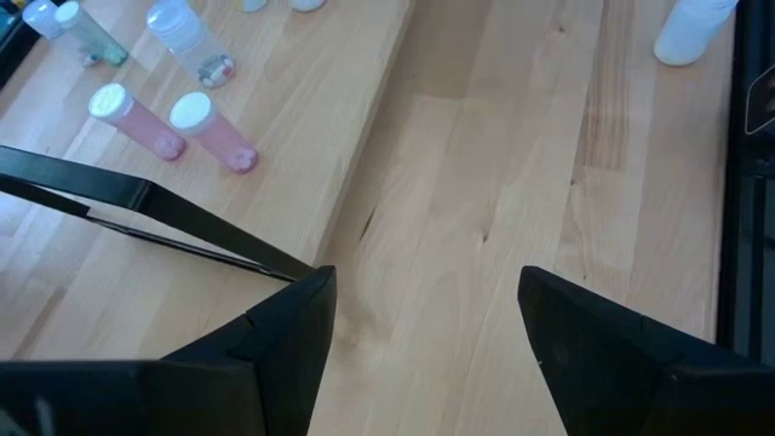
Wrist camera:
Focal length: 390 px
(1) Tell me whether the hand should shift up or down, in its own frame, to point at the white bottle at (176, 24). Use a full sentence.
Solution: In the gripper's own frame, pointing straight at the white bottle at (176, 24) requires the gripper to move up.
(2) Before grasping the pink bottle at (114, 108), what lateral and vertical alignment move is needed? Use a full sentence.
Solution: To face the pink bottle at (114, 108) head-on, the hand should translate 18.9 centimetres left and 3.9 centimetres up.
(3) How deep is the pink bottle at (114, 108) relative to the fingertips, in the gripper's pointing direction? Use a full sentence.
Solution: Along the tool axis, the pink bottle at (114, 108) sits beyond the tool tip by 16.2 centimetres.
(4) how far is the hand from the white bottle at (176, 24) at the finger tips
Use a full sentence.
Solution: The separation between the fingertips and the white bottle at (176, 24) measures 27.9 centimetres.
